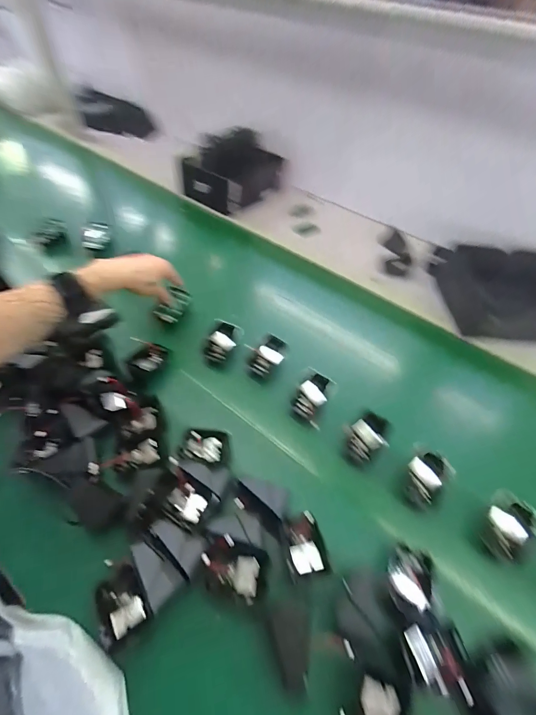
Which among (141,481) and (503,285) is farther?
(503,285)

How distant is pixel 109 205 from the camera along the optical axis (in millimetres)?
1073

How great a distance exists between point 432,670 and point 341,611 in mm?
87

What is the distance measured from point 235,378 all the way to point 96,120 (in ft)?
4.223

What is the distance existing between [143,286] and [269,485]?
33.5 centimetres

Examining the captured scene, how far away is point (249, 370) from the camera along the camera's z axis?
0.526m

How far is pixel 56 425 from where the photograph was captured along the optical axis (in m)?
0.442

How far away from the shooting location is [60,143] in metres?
1.053

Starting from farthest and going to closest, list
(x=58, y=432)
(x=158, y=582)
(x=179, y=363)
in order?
(x=179, y=363) → (x=58, y=432) → (x=158, y=582)

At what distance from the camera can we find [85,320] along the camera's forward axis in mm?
405

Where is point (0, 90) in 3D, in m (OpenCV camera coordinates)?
(-1.298, -1.291, 1.576)

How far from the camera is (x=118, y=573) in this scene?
1.131ft

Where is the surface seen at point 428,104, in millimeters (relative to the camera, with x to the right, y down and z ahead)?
(614, -970, 1246)

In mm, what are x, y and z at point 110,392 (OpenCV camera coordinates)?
(-225, 50, 463)

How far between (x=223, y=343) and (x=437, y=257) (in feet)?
1.847

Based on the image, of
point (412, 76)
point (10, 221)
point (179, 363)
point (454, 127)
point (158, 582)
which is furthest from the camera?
point (454, 127)

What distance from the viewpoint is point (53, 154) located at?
3.732ft

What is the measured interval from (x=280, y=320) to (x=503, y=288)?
524mm

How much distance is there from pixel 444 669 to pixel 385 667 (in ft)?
0.203

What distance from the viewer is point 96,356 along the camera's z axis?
1.639 ft

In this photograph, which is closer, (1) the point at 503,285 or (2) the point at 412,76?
(1) the point at 503,285

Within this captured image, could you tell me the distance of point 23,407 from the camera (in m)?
0.436

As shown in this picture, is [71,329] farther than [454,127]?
No
